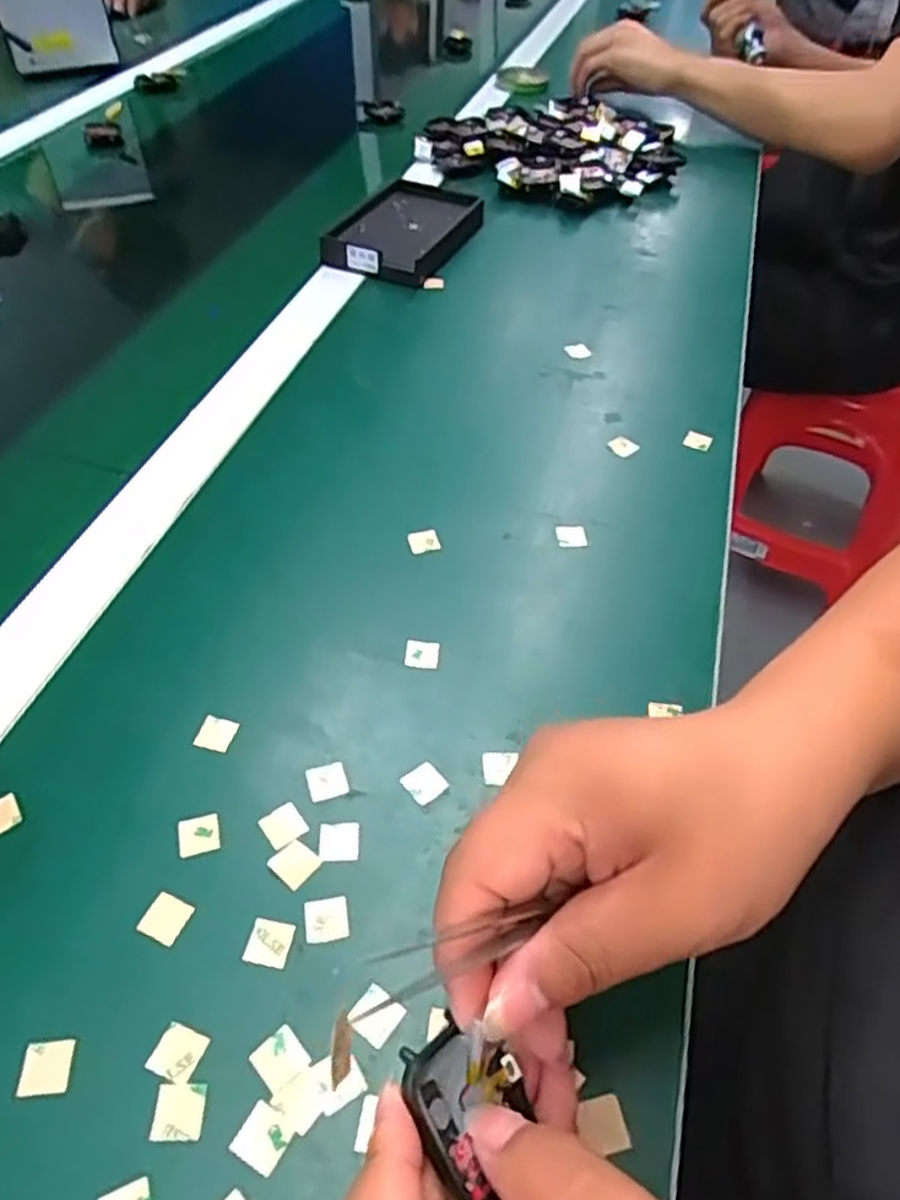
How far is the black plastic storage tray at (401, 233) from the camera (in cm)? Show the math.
Opposite edges: (325, 234), (475, 233)
Actual size ≈ 12.7 cm
Apparent size = sqrt((475 - 325)^2 + (234 - 233)^2) = 150 px
Focal length ≈ 780 px
Depth = focal length * actual size / apparent size = 780 * 12.7 / 150 = 66.0 cm
